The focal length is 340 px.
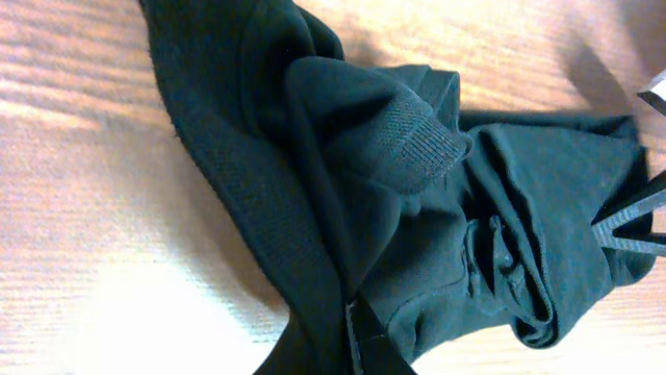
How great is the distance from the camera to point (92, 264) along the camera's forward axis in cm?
17.8

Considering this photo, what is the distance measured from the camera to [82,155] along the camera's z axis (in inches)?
7.14

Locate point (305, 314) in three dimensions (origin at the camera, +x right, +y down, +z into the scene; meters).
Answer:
(-0.007, 0.028, 0.076)

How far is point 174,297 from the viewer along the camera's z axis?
0.188 meters

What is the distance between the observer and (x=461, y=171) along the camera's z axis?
0.246 metres

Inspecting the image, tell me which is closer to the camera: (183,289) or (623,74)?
(183,289)

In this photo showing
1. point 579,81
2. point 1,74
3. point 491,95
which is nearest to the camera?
point 1,74

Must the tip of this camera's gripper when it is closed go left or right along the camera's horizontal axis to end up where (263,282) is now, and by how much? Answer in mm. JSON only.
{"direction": "left", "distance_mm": 42}

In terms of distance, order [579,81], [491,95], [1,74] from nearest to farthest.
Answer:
[1,74] → [491,95] → [579,81]

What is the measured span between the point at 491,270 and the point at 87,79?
27.9 centimetres

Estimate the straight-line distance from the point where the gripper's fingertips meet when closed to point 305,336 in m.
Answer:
0.030

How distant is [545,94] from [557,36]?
5.7 cm

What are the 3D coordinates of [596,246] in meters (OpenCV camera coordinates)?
(0.205, 0.046, 0.262)

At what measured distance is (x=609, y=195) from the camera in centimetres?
27.9

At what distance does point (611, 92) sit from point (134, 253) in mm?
404

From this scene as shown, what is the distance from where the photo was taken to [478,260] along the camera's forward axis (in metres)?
0.243

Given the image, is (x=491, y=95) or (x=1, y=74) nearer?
(x=1, y=74)

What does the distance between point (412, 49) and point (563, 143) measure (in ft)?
0.486

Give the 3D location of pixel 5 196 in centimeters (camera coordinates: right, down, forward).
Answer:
(-16.8, 0.4, 17.0)

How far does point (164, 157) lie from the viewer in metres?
0.193

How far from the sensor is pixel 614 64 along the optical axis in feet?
1.022

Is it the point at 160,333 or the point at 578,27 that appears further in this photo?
the point at 578,27

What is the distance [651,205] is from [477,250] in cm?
12.0

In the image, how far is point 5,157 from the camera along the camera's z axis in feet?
0.563

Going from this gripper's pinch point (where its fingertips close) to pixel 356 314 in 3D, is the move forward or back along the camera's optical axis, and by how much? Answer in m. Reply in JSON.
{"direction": "back", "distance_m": 0.020}

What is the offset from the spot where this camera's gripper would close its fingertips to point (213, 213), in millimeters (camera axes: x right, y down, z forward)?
(-71, -19, 103)

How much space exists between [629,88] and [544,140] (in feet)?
0.427
